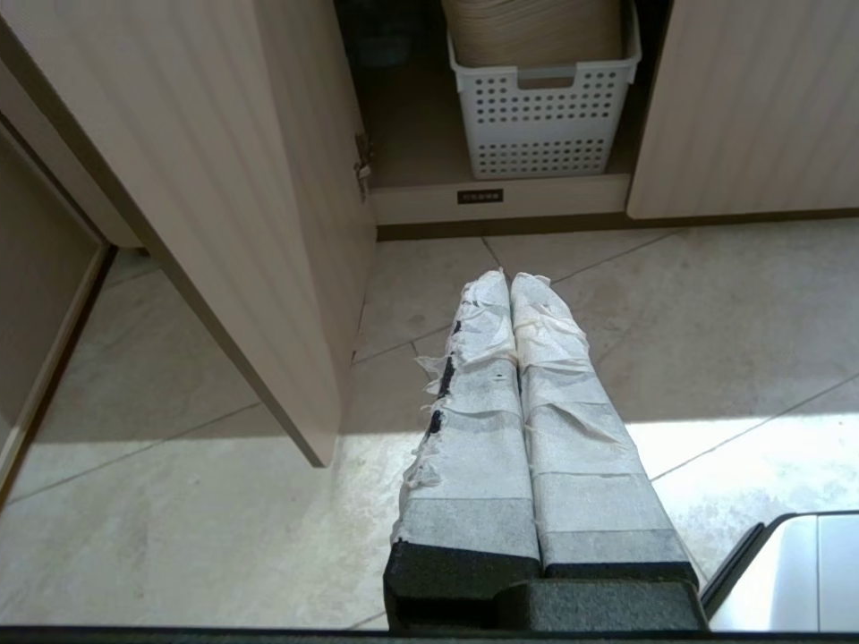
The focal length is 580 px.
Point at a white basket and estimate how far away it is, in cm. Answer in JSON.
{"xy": [540, 131], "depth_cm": 86.4}
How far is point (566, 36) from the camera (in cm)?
77.6
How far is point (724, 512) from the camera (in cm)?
69.6
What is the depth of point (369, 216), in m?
0.885
